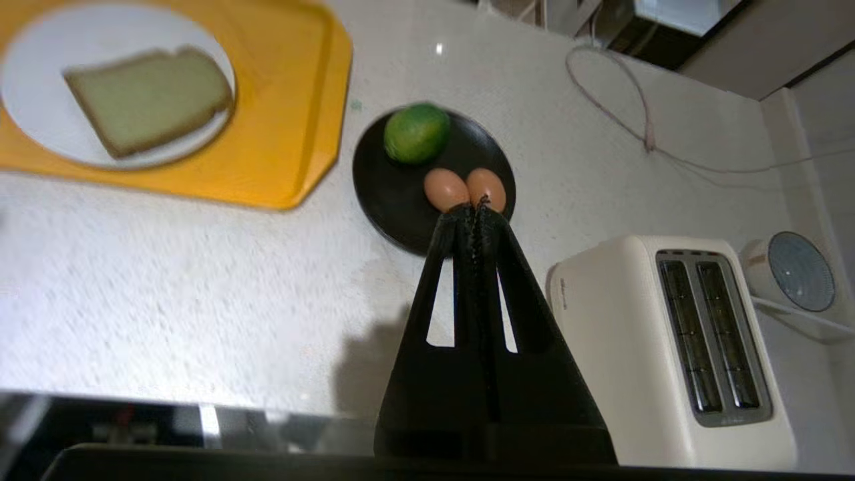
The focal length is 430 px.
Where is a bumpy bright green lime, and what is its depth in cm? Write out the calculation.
Location: (416, 133)
Opposite edges: (383, 134), (449, 134)
Span in pixels = 449 - 383 = 66 px
Physical span ≈ 7.3 cm
Depth = focal length * physical span / span in pixels = 430 * 7.3 / 66 = 47.6 cm
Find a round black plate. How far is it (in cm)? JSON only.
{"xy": [393, 200], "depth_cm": 49.4}
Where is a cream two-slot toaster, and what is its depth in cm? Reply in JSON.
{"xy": [674, 347], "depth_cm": 35.4}
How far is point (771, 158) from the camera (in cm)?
75.2
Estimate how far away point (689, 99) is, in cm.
73.8
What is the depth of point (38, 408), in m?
0.351
